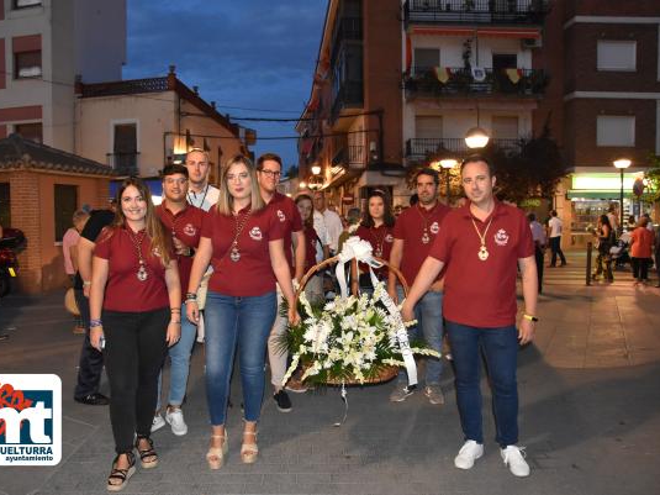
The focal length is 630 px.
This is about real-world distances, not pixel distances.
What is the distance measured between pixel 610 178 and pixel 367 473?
93.2ft

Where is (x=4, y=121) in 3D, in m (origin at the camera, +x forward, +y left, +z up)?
(25.83, 13.47, 5.20)

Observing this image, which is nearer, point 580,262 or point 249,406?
point 249,406

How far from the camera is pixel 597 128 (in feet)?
95.5

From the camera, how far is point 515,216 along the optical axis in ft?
13.9

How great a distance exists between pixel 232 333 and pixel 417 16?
26.3 meters

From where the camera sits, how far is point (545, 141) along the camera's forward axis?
28.0 meters

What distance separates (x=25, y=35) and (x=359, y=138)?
15036 millimetres

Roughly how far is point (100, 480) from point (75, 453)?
0.56m

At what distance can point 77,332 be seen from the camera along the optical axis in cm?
908

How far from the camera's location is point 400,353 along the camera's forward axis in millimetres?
4306

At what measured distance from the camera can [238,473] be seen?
13.9 feet

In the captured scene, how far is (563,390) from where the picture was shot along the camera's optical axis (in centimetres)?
624

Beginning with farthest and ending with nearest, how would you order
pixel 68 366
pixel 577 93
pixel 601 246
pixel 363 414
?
pixel 577 93, pixel 601 246, pixel 68 366, pixel 363 414

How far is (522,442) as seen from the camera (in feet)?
15.8

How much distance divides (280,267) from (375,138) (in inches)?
974

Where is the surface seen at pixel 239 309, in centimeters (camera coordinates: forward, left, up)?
(439, 63, -43)

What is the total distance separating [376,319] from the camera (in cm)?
434

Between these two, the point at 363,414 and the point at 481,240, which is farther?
the point at 363,414

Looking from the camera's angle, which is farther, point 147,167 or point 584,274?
point 147,167

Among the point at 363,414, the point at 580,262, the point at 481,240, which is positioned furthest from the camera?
the point at 580,262

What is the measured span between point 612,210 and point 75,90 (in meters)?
21.4

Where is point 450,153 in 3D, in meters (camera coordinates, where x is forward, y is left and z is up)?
(27.42, -5.21, 4.04)
